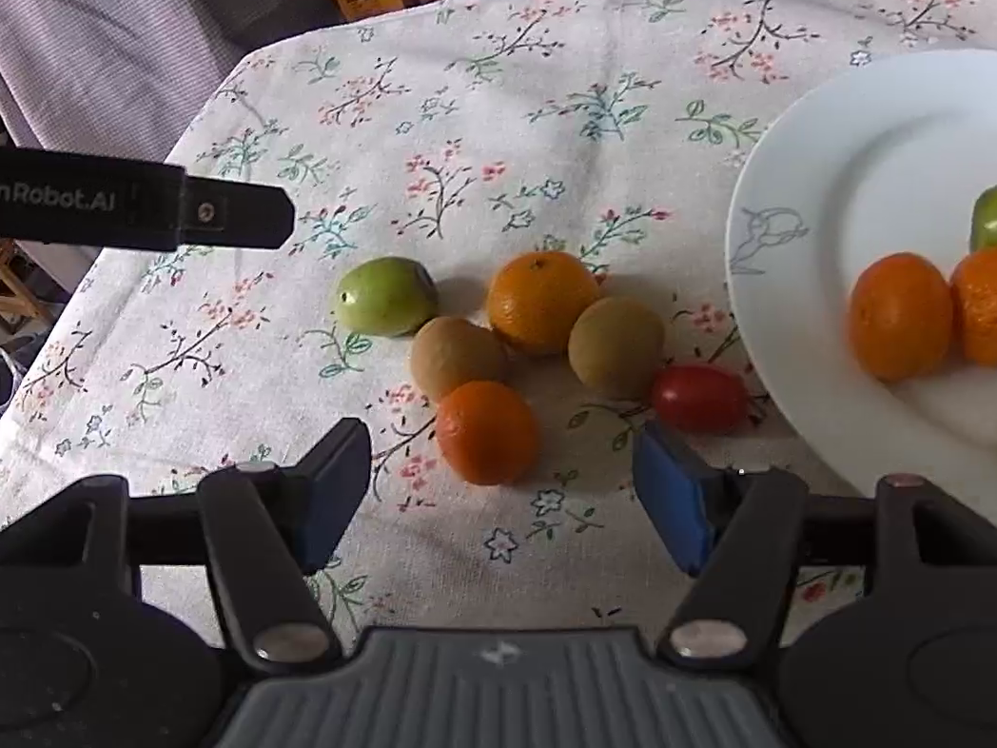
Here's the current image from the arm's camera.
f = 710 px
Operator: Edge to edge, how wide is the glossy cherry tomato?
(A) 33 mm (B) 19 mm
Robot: (B) 19 mm
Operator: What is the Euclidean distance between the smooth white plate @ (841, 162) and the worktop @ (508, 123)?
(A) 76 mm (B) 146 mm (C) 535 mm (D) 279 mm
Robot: (B) 146 mm
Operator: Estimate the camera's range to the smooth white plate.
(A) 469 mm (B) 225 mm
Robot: (B) 225 mm
